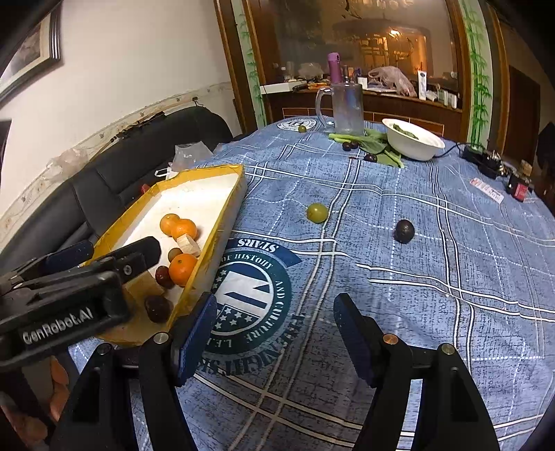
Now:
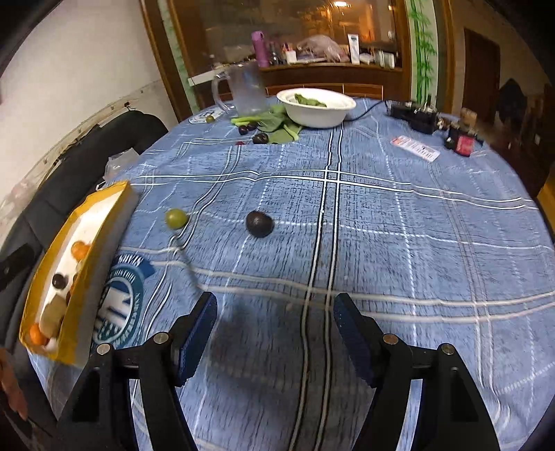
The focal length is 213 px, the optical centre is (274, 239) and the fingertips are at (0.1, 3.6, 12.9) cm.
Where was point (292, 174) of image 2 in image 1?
[413, 196]
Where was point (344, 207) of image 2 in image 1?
[454, 229]
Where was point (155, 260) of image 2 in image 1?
[297, 249]
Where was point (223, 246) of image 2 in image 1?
[376, 246]
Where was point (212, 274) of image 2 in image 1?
[371, 269]
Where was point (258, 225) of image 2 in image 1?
[407, 233]
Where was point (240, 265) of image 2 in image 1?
[395, 264]
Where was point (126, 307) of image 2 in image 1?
[263, 294]
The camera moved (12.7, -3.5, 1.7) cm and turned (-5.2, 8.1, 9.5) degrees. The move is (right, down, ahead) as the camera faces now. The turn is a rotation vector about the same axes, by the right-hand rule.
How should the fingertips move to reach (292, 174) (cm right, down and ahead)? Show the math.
Same point in image 1: (413, 196)
Lens distortion: too large to triangulate
Depth by eye ≈ 26.5 cm
Right of the camera ≈ 2.3 cm
Down from the camera ≈ -8.4 cm
From the fingertips = (right, down, depth) − fingertips = (2.3, -8.4, 26.5) − (0.1, 3.6, 12.9) = (2.2, -12.0, 13.6) cm
Is that point where the fingertips would close? no
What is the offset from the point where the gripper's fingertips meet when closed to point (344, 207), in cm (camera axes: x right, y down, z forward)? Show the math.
Same point in image 1: (454, 229)
Lens distortion: too large to triangulate
Depth by eye ≈ 21.7 cm
Right of the camera ≈ 7.5 cm
Down from the camera ≈ -3.4 cm
From the fingertips = (right, down, depth) − fingertips = (7.5, -3.4, 21.7) − (0.1, 3.6, 12.9) = (7.4, -7.0, 8.8) cm
Is that point where the fingertips would close? no
